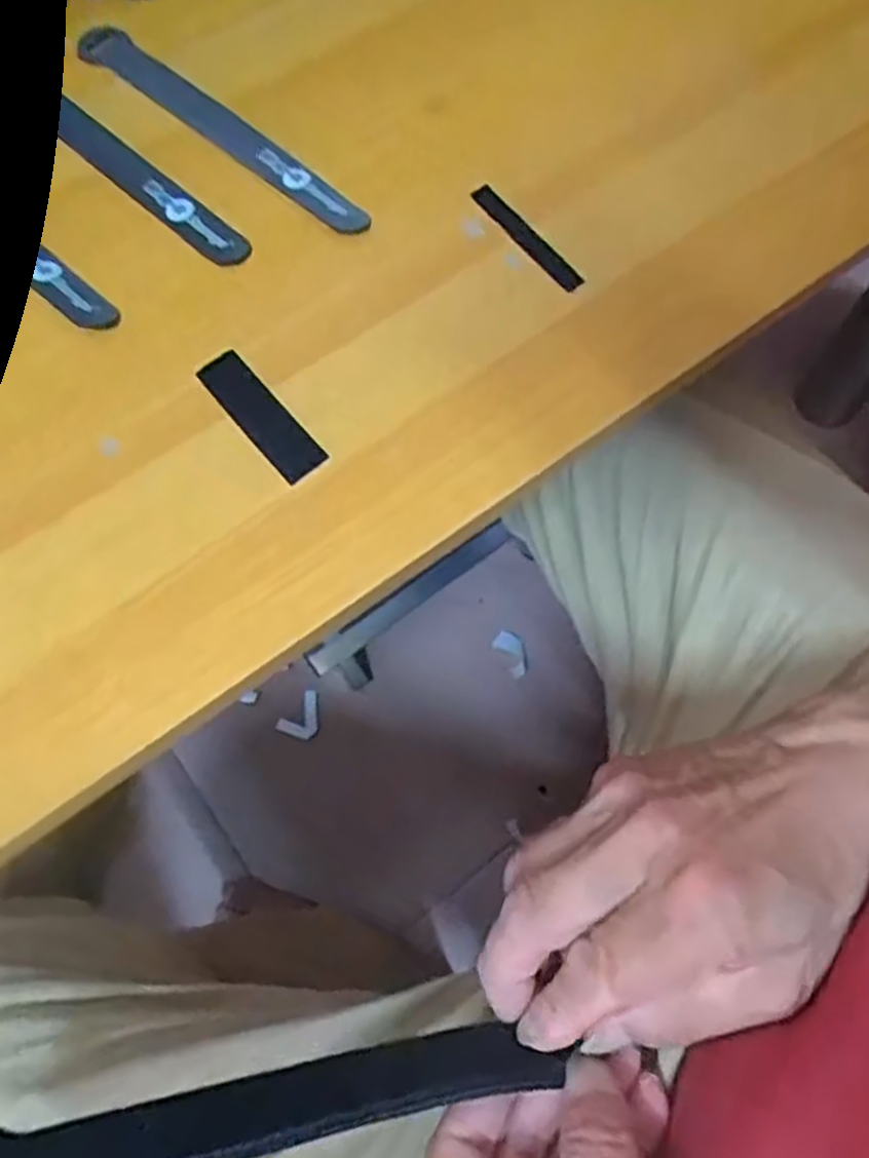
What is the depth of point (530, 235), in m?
0.358
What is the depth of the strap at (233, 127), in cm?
38.6
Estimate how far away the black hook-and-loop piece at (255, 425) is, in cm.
33.0
